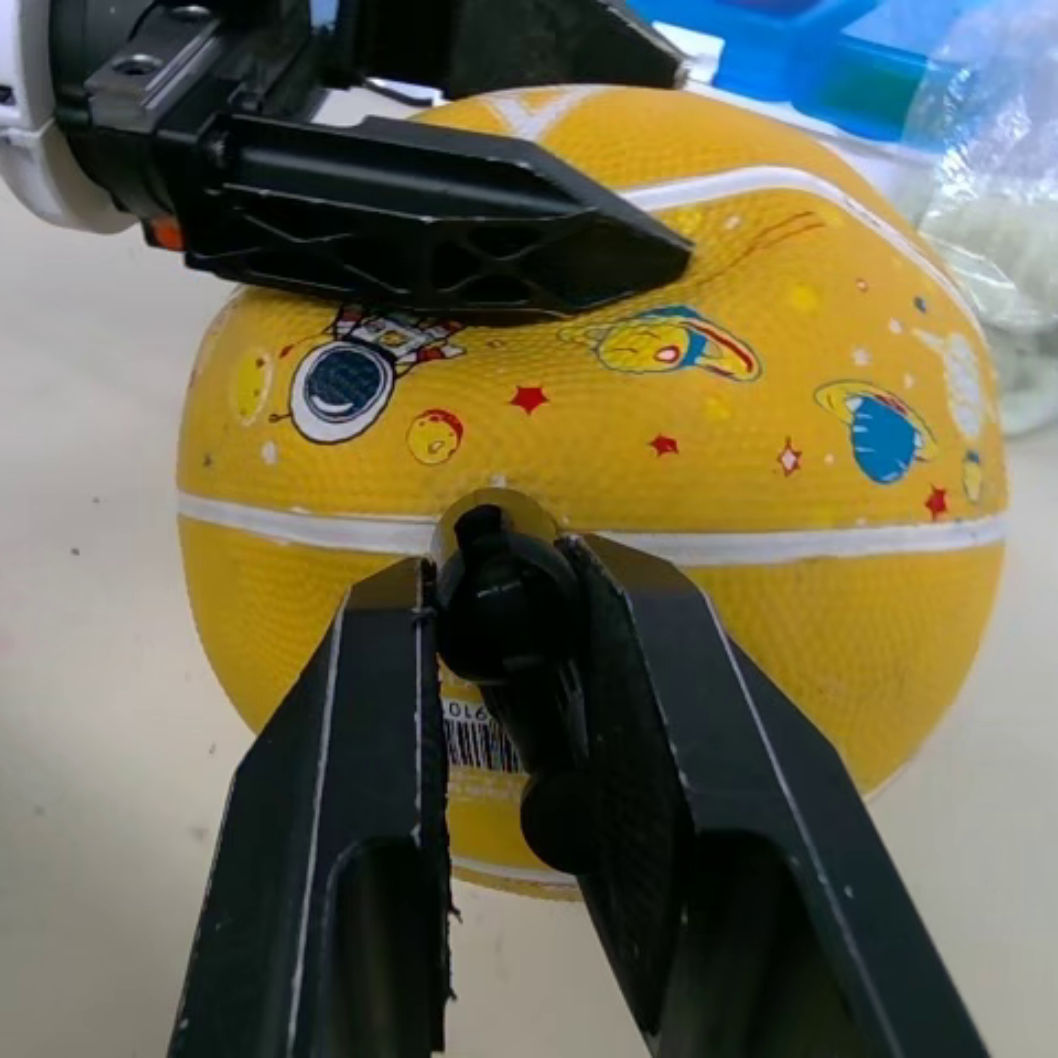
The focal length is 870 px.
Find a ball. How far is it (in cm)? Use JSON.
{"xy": [768, 505], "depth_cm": 11.9}
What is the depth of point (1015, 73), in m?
0.345
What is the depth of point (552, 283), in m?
0.133
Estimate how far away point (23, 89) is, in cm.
14.1
